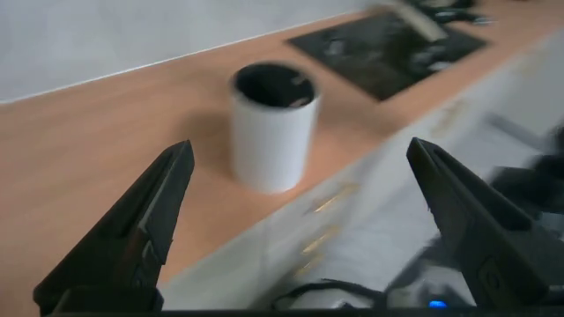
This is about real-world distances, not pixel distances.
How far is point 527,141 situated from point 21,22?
2614 millimetres

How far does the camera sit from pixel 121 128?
0.652 metres

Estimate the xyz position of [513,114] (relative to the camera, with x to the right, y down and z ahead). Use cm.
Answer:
(148.3, -29.1, 182.1)

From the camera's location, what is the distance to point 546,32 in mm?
1319

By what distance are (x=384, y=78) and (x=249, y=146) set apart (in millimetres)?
620

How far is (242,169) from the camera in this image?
1.786 feet

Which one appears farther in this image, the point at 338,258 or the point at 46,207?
the point at 338,258

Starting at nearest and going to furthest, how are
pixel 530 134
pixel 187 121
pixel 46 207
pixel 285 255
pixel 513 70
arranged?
pixel 46 207, pixel 187 121, pixel 285 255, pixel 513 70, pixel 530 134

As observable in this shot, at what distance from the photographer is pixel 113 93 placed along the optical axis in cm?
73.2

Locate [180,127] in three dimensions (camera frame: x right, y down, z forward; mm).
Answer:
(-241, -78, 671)

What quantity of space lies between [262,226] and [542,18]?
183.5cm

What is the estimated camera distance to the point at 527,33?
1309 millimetres

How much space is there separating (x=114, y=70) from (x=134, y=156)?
35.6 cm

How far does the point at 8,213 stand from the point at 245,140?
1.421 ft

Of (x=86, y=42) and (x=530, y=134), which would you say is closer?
(x=86, y=42)

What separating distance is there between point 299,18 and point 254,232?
3.002 ft

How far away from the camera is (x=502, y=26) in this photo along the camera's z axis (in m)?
1.332

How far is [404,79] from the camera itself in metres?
0.923

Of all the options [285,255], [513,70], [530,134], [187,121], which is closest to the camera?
[187,121]

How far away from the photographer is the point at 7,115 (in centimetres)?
64.3

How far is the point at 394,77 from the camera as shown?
3.046 ft

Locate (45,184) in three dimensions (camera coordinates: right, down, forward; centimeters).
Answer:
(-45.0, 4.6, 53.3)
